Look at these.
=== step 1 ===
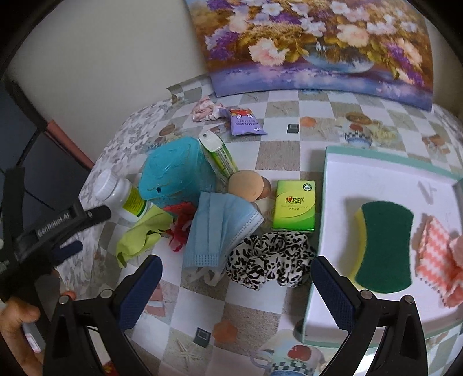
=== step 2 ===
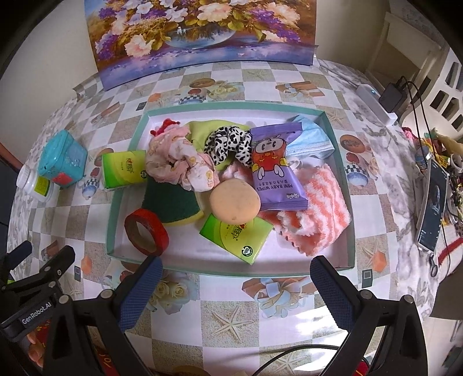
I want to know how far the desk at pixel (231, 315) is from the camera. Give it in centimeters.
roughly 17.3 cm
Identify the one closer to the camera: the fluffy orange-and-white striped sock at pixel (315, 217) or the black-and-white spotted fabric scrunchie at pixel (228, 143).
the fluffy orange-and-white striped sock
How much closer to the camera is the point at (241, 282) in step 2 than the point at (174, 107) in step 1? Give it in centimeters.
27.7 cm
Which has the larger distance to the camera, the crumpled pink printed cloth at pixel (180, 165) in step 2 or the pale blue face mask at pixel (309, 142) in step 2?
the pale blue face mask
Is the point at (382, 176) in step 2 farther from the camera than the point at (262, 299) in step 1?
yes
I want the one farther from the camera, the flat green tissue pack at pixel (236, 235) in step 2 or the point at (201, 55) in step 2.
the point at (201, 55) in step 2
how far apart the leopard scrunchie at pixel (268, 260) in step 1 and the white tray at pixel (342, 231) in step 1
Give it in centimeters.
roughly 9.6 cm
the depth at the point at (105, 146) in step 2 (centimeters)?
roughly 26.5 cm
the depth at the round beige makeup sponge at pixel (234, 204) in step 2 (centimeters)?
roughly 17.3 cm
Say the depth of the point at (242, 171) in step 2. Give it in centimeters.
roughly 20.9 cm
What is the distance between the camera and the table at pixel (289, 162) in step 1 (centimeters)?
roughly 24.5 cm
